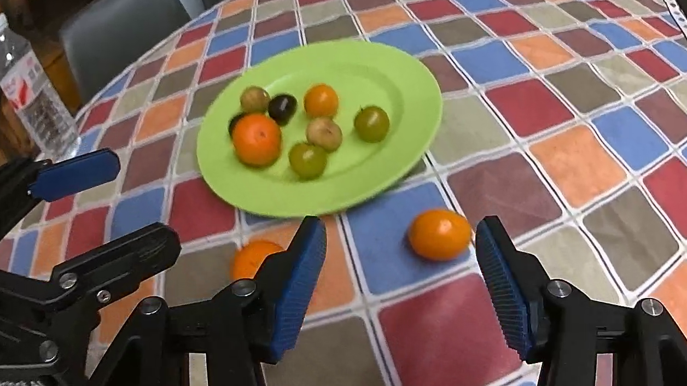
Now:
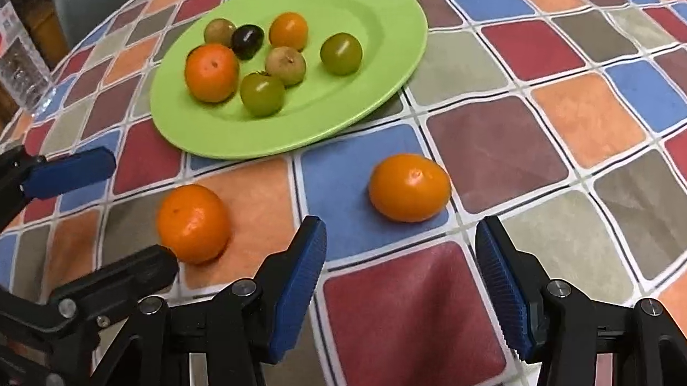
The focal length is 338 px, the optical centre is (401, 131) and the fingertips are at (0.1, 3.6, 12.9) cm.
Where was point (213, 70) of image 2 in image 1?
[261, 139]
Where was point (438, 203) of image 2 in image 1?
[462, 245]
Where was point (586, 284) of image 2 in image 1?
[584, 288]
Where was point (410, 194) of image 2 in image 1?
[441, 239]
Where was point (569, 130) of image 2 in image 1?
[562, 178]
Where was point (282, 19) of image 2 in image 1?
[315, 92]
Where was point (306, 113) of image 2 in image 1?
[347, 176]
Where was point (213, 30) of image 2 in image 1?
[250, 98]
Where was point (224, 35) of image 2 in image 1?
[261, 103]
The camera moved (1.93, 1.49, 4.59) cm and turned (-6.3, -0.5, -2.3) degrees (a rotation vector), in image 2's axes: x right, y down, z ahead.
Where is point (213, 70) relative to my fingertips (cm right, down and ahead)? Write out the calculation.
Same point in image 1: (261, 139)
Lens distortion: too large to triangulate
Estimated depth ≈ 19.3 cm
Right of the camera ≈ -12.3 cm
Down from the camera ≈ -4.0 cm
Offset = (right, down, depth) - fingertips = (-12.3, -4.0, 19.3) - (0.1, 3.6, 12.9) = (-12.4, -7.6, 6.4) cm
Would closing now pinch that exact spot? no
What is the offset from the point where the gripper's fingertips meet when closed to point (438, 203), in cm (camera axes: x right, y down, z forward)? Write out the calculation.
Same point in image 1: (462, 245)
Lens distortion: too large to triangulate
Estimated depth ≈ 14.8 cm
Right of the camera = (x - centre x) · depth / focal length = (438 - 401) · 14.8 / 338 = 1.6 cm
Down from the camera = (y - centre y) · depth / focal length = (203 - 131) · 14.8 / 338 = 3.2 cm
Offset = (right, down, depth) - fingertips = (1.6, 3.2, 14.8) - (0.1, 3.6, 12.9) = (1.5, -0.4, 1.9) cm
Would closing now pinch that exact spot? no
